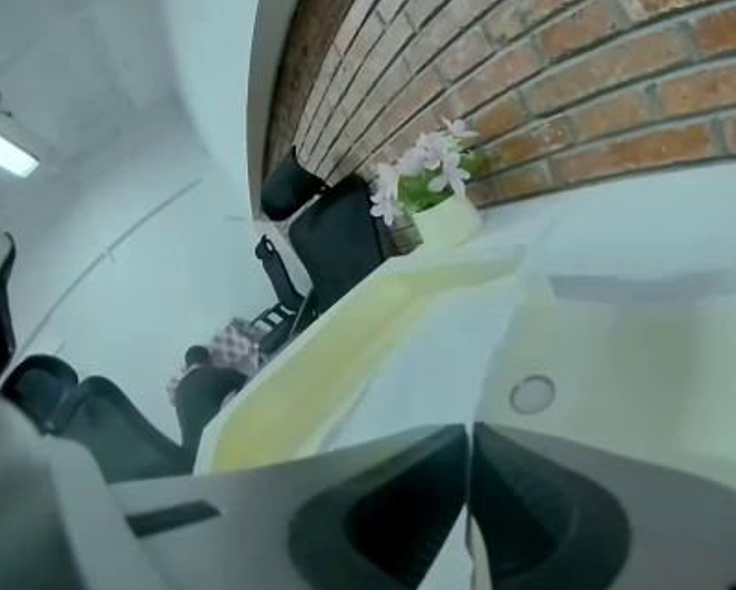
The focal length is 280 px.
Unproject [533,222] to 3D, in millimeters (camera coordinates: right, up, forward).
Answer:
(228, 105, 338)

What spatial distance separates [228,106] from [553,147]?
4.516ft

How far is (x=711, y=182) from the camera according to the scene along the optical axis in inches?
5.29

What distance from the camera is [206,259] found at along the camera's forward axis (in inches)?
118.68

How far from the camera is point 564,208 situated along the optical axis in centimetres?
31.1

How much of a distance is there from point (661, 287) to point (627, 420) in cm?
10.8

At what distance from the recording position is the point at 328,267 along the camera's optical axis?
3.773 feet

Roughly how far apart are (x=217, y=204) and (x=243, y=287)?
3.031 ft

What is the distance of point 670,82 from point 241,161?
6.240 ft

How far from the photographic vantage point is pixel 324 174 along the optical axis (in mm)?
1126

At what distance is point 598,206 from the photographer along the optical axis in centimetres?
25.7

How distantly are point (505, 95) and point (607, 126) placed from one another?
16.8 centimetres

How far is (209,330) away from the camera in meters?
3.070

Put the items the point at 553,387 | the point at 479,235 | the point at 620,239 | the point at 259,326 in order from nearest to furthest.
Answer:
the point at 553,387, the point at 620,239, the point at 479,235, the point at 259,326

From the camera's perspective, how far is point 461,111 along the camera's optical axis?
0.428m

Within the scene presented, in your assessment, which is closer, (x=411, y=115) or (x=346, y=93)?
(x=411, y=115)

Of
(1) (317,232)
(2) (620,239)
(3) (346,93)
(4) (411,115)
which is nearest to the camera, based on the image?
(2) (620,239)

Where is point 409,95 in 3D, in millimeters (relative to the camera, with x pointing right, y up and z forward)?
(60, 411, 502)

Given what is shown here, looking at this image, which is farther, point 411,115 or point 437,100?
point 411,115

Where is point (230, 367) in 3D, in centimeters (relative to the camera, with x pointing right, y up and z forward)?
(-127.1, -64.0, 257.3)

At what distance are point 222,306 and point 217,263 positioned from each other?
0.447 meters

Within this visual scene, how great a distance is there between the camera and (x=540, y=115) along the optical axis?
0.312 meters

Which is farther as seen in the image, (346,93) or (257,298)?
(257,298)
